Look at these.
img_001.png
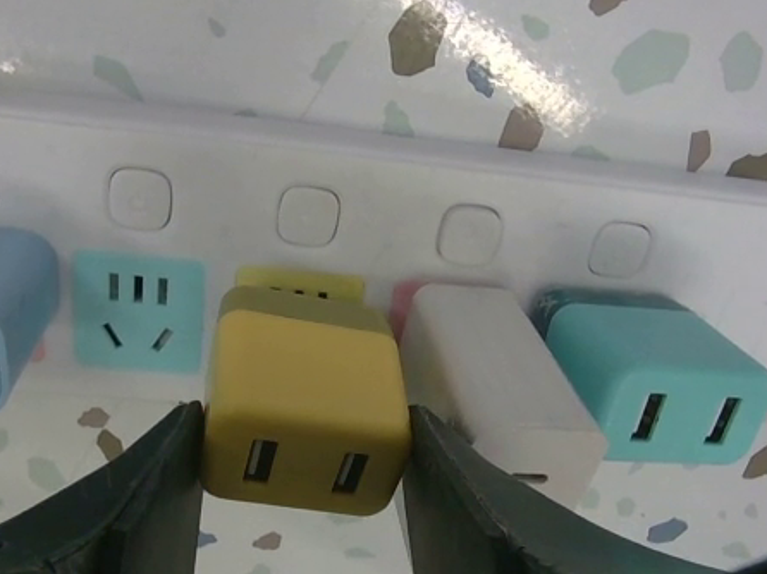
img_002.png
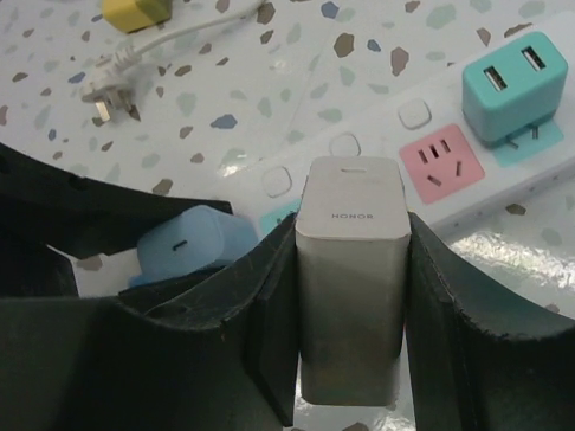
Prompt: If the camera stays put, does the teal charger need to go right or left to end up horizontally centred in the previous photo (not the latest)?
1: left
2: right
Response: 1

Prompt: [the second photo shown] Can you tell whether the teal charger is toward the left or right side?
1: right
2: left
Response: 1

